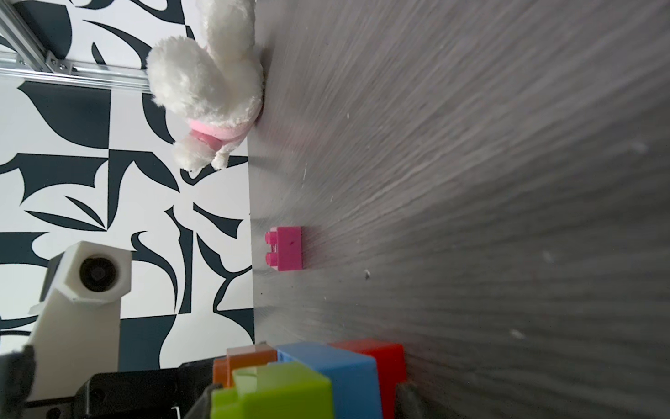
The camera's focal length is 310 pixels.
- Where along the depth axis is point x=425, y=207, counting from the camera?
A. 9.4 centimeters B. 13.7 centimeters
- A
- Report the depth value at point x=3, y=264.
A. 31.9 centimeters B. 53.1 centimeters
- B
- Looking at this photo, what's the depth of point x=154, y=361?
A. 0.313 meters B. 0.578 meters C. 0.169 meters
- B
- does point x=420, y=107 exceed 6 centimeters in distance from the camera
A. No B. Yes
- B
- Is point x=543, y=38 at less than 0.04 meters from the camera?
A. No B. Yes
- A
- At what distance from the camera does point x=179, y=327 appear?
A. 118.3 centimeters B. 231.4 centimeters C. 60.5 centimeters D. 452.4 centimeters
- C
